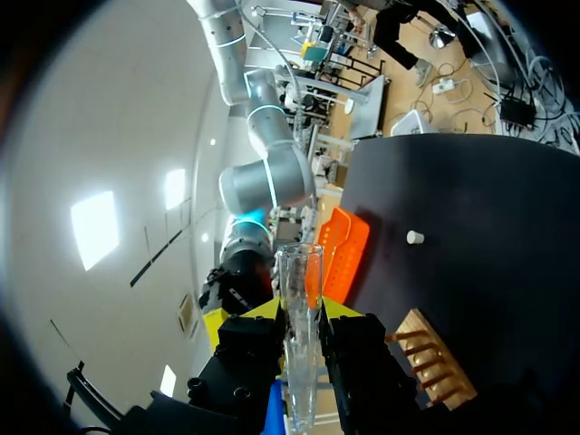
| the point at (218, 231) or the point at (389, 243) farther away | point at (218, 231) |
| the point at (188, 156) or the point at (347, 198) farther away | point at (188, 156) |
| the point at (316, 120) or the point at (155, 171) farther away | point at (316, 120) |
| viewer distance to the point at (450, 157) (cm) | 23 |
| the point at (155, 171)–the point at (218, 231) distance (cm) | 357 |
| range the point at (316, 120) to the point at (389, 243) (cm) | 458 |
